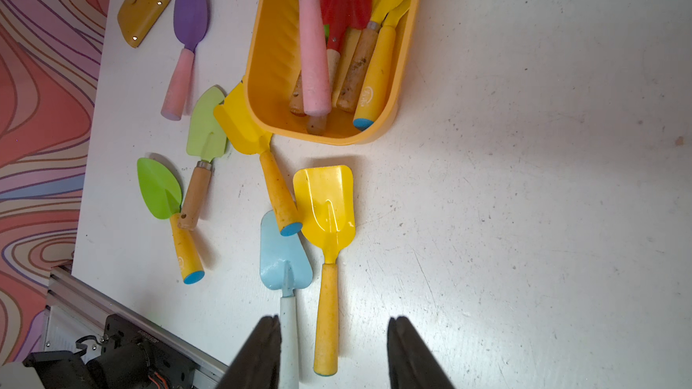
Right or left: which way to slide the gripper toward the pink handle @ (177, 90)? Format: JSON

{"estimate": "left"}

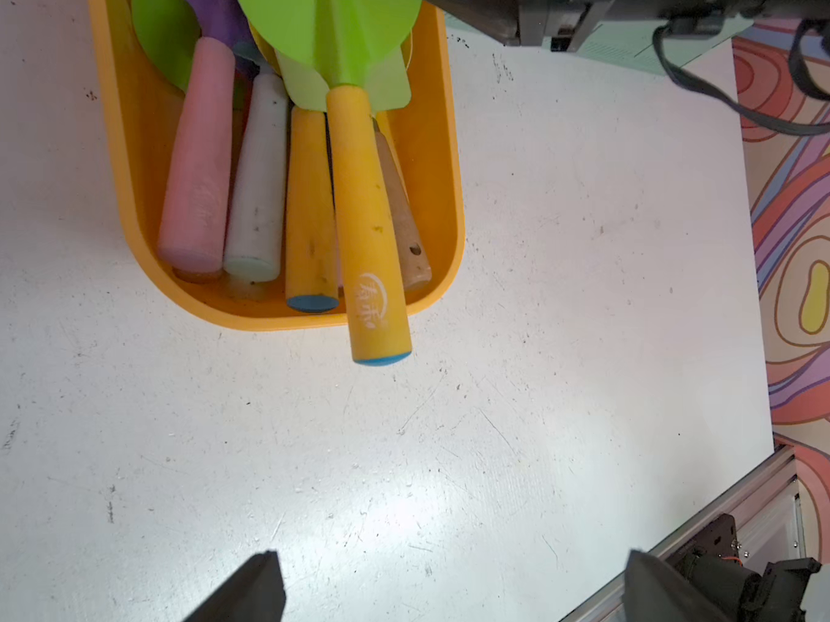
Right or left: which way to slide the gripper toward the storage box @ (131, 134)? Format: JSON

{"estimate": "left"}

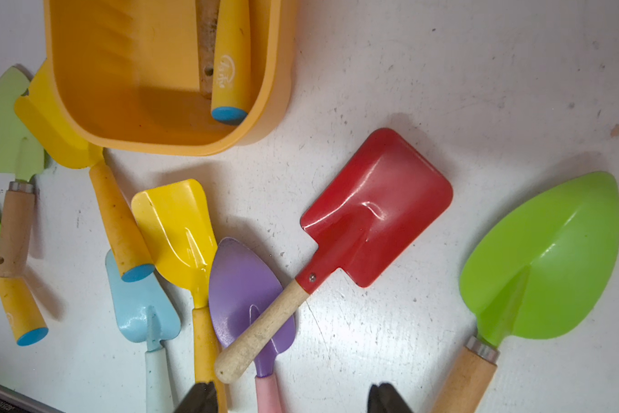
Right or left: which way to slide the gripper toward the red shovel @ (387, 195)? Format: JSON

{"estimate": "right"}

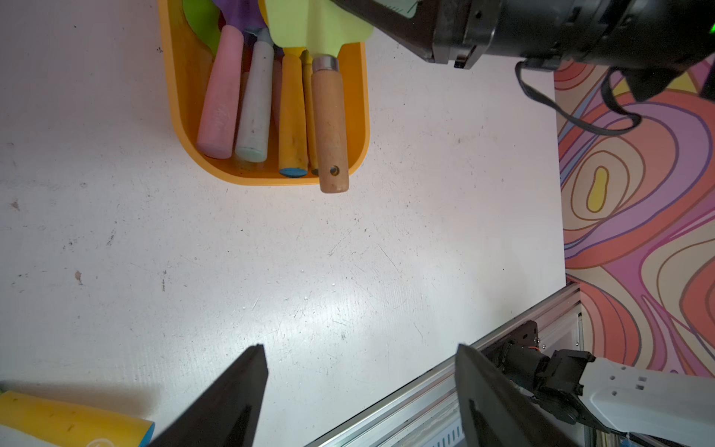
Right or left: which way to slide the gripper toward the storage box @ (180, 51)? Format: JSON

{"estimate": "left"}

